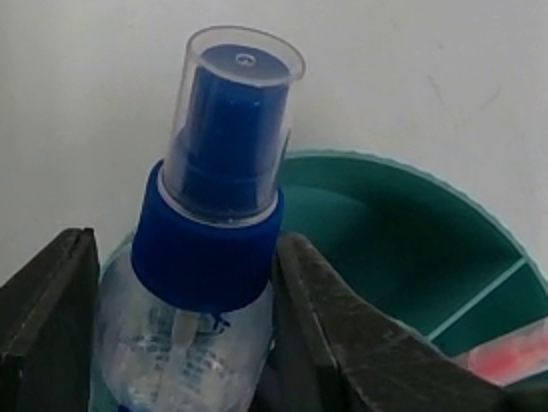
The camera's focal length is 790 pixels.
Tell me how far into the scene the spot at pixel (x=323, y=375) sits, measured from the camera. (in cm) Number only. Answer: 8.0
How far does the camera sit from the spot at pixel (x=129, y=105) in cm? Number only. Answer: 31.0
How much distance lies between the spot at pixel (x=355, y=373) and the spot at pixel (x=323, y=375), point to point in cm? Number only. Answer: 0.3
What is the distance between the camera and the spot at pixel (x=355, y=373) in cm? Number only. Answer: 7.9
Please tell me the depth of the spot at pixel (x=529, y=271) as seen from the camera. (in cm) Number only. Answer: 23.2
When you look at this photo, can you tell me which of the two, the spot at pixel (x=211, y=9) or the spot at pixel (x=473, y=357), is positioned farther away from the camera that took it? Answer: spot at pixel (x=211, y=9)
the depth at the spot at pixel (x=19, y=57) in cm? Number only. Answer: 30.4
